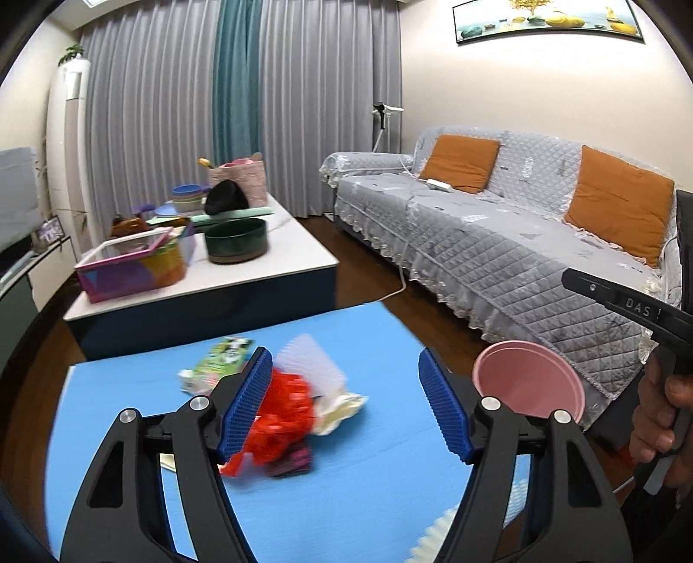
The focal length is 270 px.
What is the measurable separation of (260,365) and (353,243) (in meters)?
1.691

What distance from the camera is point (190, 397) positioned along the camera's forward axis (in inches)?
12.60

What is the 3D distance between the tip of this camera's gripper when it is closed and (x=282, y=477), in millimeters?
223

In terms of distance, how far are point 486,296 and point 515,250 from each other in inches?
7.54

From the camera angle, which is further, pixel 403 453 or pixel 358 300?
pixel 358 300

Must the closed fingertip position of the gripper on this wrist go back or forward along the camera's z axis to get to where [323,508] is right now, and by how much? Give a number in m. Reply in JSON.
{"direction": "forward", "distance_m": 0.073}

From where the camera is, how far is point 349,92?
195.7 cm

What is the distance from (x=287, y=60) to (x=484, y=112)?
5.251ft

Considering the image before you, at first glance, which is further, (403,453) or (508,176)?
(508,176)

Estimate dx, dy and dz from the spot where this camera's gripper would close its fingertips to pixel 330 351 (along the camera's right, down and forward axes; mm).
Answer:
(-27, 78, 297)

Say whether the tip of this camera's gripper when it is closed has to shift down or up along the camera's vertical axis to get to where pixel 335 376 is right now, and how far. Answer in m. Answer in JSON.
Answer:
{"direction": "down", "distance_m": 0.083}

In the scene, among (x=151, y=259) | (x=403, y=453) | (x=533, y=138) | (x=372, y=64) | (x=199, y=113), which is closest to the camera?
(x=403, y=453)

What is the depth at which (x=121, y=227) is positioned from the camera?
16.65 inches

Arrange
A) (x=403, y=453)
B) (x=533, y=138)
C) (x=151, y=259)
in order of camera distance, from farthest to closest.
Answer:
1. (x=533, y=138)
2. (x=151, y=259)
3. (x=403, y=453)

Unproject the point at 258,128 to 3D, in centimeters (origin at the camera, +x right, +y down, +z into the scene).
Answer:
(-71.5, -124.0, 180.8)

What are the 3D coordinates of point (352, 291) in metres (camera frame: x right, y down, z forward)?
(0.024, 0.041, 1.228)

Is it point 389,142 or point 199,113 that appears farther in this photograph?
point 389,142

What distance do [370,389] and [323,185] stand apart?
217.5cm

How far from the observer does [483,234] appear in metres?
0.750

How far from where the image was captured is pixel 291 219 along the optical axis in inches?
30.90

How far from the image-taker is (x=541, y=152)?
39.12 inches

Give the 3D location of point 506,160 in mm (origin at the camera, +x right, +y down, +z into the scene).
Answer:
(909, -698, 1208)

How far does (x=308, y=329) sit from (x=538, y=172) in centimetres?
137.1

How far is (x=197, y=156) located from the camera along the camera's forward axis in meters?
1.706

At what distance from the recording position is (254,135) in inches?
71.24

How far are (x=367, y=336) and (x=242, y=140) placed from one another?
6.444 feet

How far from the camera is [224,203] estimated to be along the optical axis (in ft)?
2.434
